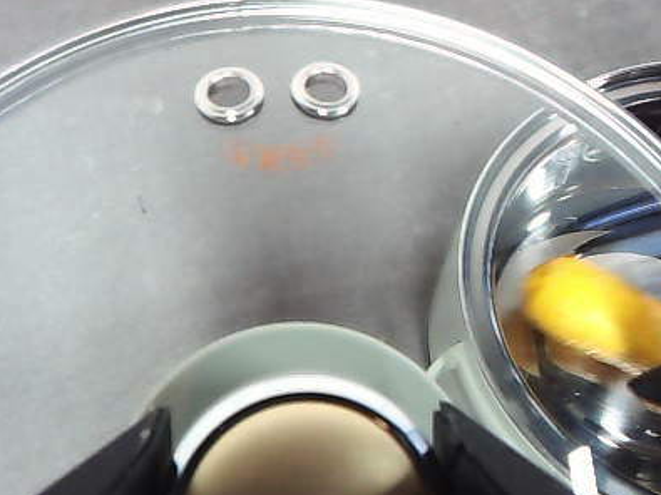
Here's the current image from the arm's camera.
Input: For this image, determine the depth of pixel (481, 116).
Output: 55.3 cm.
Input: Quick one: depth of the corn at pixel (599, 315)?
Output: 39.6 cm.
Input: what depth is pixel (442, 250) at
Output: 51.5 cm.
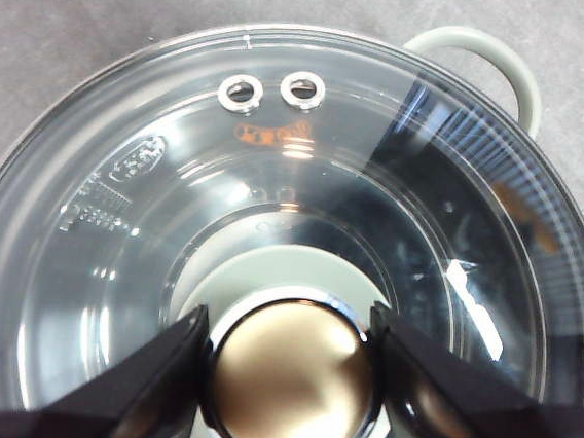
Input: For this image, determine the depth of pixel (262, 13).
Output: 34.0 cm.
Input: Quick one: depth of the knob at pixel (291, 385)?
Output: 10.4 cm.
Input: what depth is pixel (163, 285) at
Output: 19.8 cm.
